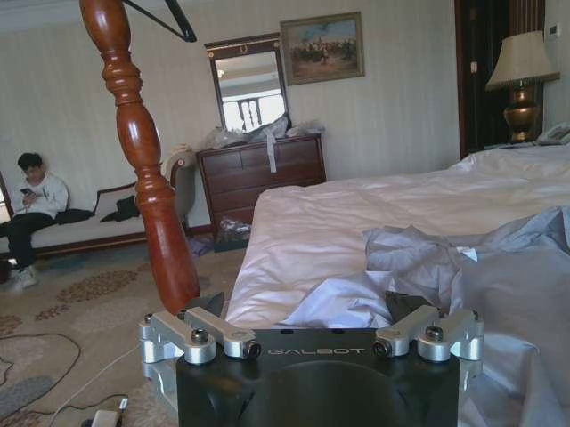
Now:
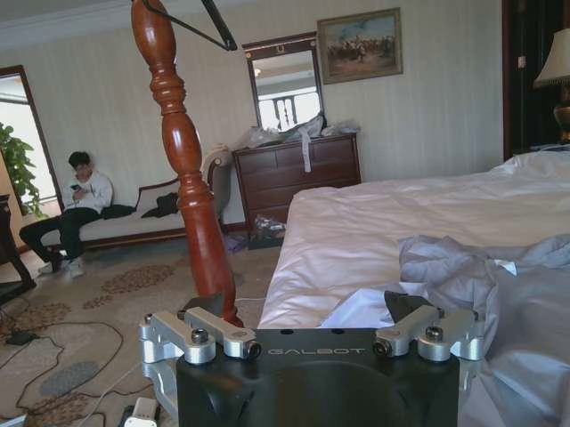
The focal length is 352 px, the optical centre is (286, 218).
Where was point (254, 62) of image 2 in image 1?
[217, 62]
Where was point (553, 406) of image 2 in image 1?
[518, 383]
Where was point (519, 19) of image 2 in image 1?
[470, 26]
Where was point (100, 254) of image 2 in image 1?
[55, 262]
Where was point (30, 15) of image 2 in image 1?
out of view
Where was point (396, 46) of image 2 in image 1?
[358, 49]
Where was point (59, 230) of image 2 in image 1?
[7, 238]
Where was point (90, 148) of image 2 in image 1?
[42, 149]
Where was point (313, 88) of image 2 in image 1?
[278, 90]
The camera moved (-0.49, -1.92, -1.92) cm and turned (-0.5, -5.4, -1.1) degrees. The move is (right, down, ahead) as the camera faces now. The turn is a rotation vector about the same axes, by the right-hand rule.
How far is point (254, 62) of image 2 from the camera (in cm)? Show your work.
Same point in image 1: (217, 62)
Lens distortion: small
Corrected for the turn = (217, 62) rotated by (0.5, 5.4, 1.1) degrees = (254, 59)
Disparity in y = 59 - 62 = -3 px, too small to triangulate
Depth ≈ 356.8 cm
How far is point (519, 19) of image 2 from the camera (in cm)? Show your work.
Same point in image 1: (470, 26)
Lens distortion: small
Corrected for the turn = (470, 26) rotated by (0.5, 5.4, 1.1) degrees = (520, 15)
Disparity in y = 15 - 19 = -4 px, too small to triangulate
Depth ≈ 325.8 cm
